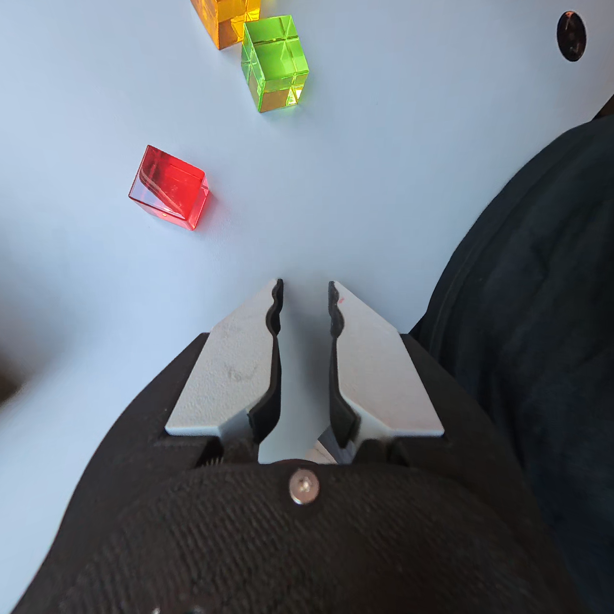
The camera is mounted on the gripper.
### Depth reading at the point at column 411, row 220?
~17.6 cm

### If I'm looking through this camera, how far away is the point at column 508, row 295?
~14.9 cm

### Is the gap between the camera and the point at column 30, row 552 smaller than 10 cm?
No

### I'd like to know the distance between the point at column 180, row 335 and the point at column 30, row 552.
~12.8 cm

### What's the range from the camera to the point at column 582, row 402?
~11.4 cm

